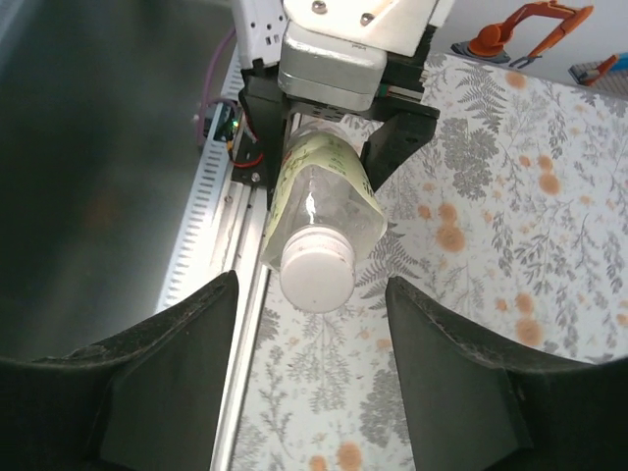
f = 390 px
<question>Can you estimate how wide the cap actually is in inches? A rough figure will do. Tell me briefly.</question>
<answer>1 inch wide.</answer>
